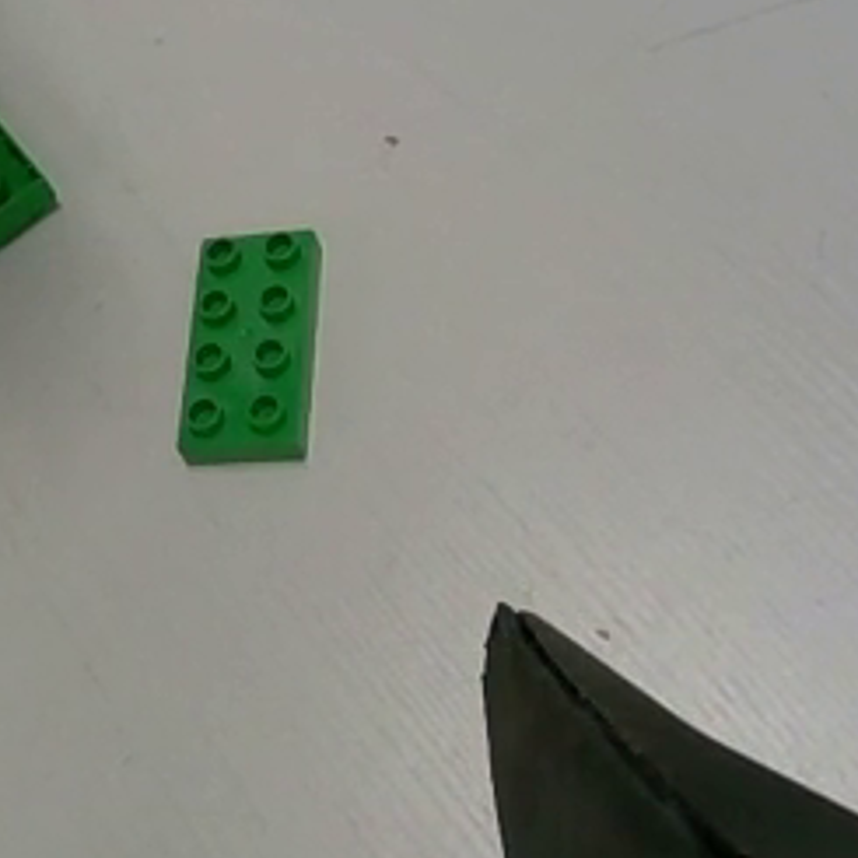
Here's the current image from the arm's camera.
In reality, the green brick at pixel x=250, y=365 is 3 cm wide.
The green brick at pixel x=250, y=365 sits 35 cm from the camera.
